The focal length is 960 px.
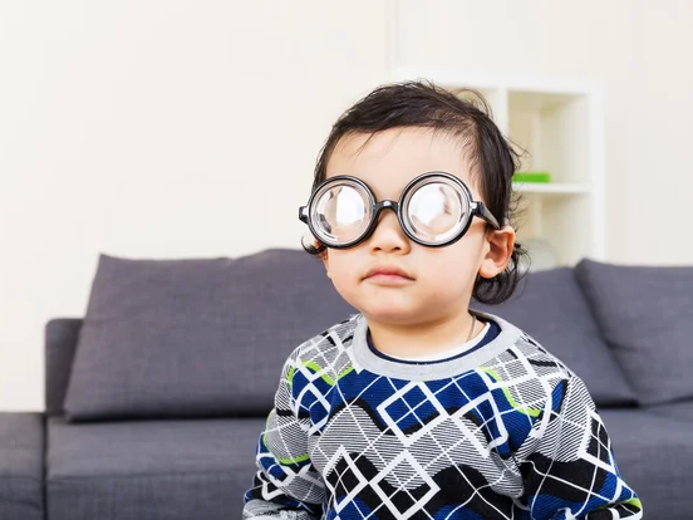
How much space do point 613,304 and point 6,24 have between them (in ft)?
6.56

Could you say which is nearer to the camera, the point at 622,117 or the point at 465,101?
the point at 465,101

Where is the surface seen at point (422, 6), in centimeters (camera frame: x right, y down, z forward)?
(27, -91, 347)

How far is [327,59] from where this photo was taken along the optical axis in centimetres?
327

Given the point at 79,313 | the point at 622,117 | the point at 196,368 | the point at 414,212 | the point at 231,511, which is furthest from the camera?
the point at 622,117

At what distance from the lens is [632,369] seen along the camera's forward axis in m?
2.45

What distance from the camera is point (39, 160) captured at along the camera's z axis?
2987 millimetres

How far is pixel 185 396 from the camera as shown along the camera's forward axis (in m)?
2.18

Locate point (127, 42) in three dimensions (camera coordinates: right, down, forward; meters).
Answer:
(-0.70, -0.70, 3.08)

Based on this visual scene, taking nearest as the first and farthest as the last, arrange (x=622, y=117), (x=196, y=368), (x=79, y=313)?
1. (x=196, y=368)
2. (x=79, y=313)
3. (x=622, y=117)

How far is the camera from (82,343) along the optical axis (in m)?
2.28

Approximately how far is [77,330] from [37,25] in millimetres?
1136

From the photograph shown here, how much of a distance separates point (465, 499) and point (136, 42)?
2.50 meters

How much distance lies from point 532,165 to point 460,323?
268 centimetres

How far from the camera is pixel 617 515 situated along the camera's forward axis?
89 cm

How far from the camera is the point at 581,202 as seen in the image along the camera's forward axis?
3.34 meters

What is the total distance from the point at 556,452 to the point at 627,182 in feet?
9.94

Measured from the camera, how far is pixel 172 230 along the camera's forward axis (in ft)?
10.1

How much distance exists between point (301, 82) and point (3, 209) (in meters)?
1.05

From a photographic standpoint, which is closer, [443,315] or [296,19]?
[443,315]

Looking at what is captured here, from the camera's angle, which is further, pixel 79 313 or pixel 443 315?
pixel 79 313

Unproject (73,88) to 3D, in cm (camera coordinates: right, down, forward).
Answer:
(-86, -54, 303)

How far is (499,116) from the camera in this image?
317 cm
